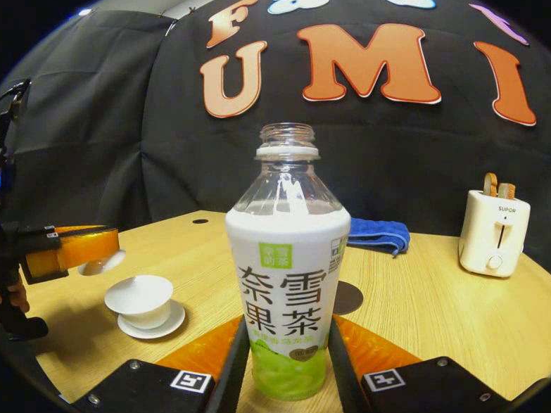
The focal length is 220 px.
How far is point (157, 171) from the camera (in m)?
0.72
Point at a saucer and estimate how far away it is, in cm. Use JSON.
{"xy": [172, 323], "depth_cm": 20.9}
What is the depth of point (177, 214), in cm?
77.1
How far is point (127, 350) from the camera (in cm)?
16.9
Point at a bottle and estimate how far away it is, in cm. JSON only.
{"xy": [288, 219], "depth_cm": 8.4}
